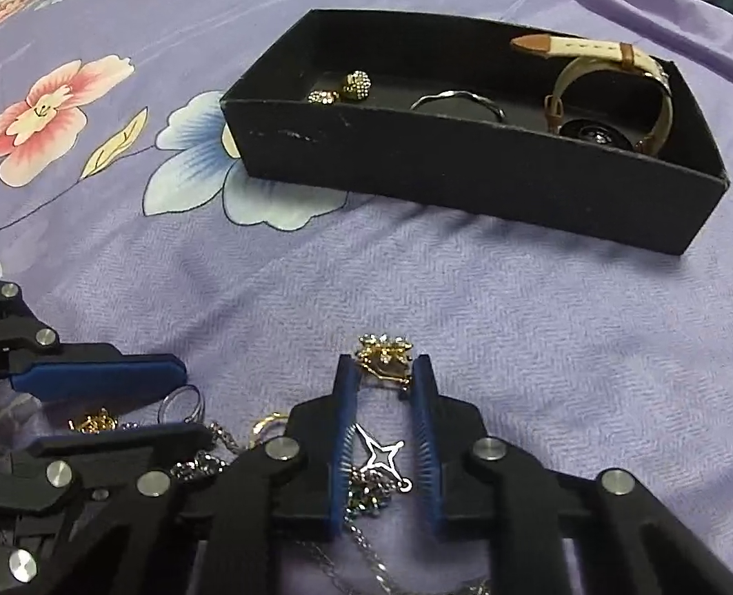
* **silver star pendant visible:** yep
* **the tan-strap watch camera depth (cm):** 16.9
